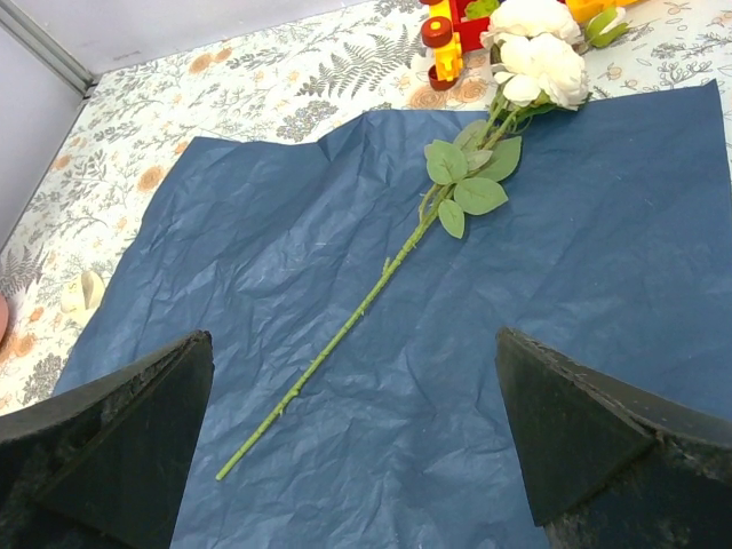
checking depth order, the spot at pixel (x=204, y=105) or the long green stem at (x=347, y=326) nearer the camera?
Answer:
The long green stem at (x=347, y=326) is the nearer one.
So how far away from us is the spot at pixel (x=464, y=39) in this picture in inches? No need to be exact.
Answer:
18in from the camera.
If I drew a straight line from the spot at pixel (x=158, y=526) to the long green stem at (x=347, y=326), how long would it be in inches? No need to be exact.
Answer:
They're about 11in apart.
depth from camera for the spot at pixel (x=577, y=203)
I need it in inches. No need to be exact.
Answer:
14in or so.
